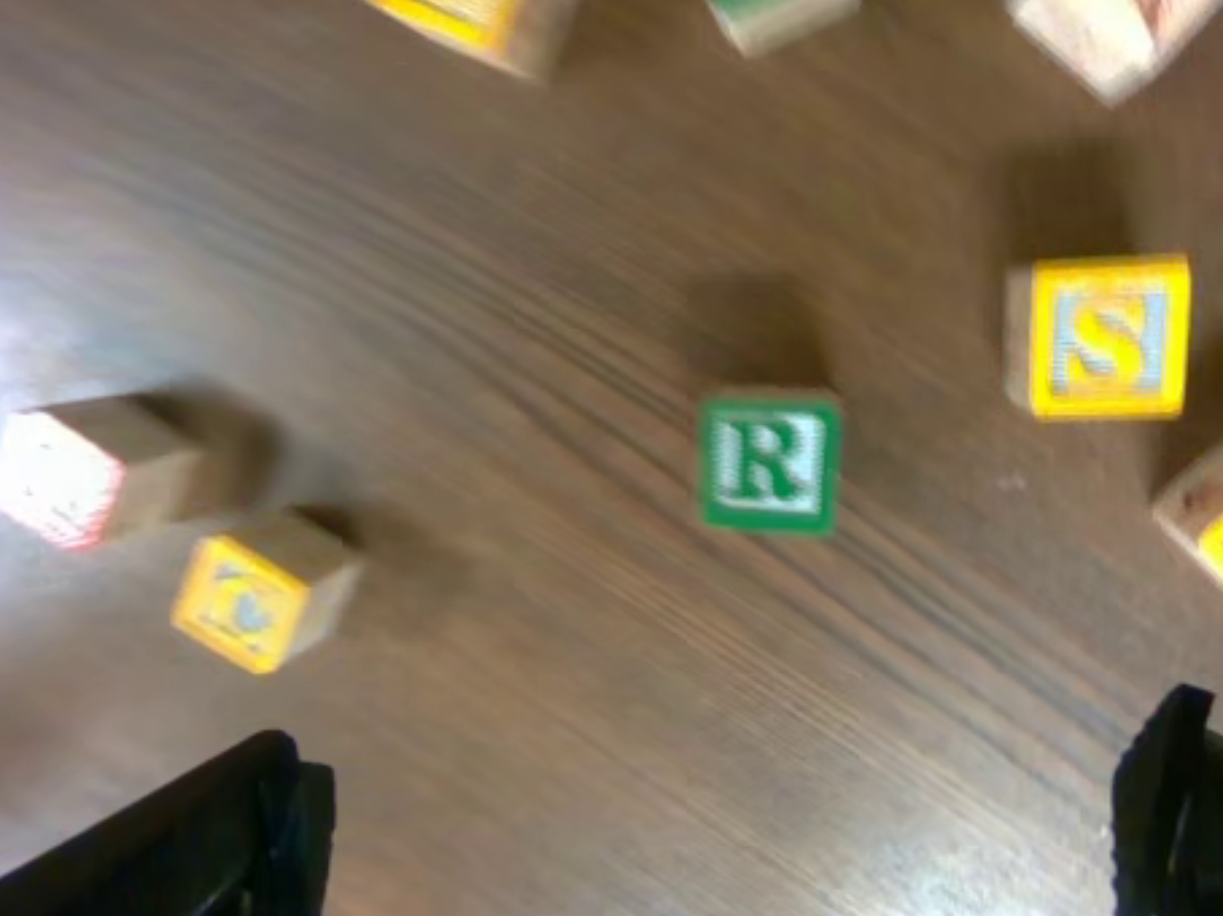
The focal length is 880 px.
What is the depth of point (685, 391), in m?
0.230
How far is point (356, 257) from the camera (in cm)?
23.8
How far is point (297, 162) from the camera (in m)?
0.236
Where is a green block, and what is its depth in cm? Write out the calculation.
Location: (769, 437)
Edges: (701, 464), (839, 464)
Span in pixels = 839 − 701 = 138 px
Physical span ≈ 3.1 cm
Distance = focal length × physical span / span in pixels = 880 × 3.1 / 138 = 19.8 cm
